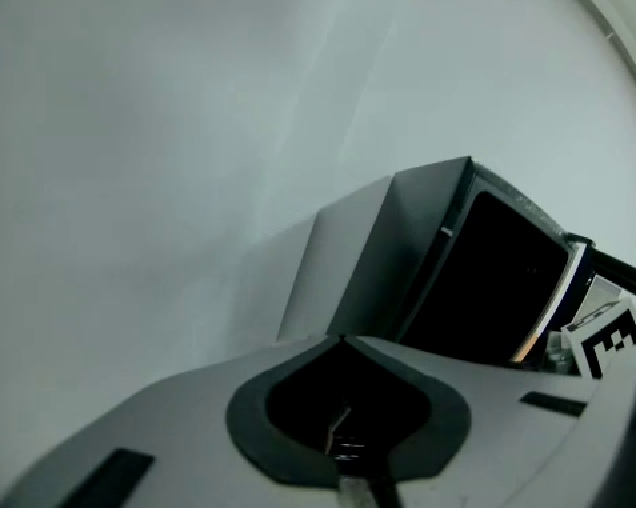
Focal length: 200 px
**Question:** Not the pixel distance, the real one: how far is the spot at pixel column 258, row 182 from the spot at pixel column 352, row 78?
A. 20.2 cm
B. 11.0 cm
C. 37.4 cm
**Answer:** C. 37.4 cm

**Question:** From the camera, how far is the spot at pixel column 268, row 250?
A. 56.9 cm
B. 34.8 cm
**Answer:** A. 56.9 cm

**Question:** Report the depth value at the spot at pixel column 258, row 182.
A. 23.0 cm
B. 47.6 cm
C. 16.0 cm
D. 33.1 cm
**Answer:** B. 47.6 cm

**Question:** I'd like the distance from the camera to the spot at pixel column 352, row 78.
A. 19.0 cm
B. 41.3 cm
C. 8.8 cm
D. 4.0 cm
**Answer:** B. 41.3 cm

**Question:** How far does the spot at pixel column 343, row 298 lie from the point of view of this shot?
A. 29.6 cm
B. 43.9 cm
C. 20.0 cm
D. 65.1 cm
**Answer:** D. 65.1 cm

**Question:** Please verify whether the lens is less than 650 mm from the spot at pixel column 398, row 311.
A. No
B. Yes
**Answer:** B. Yes

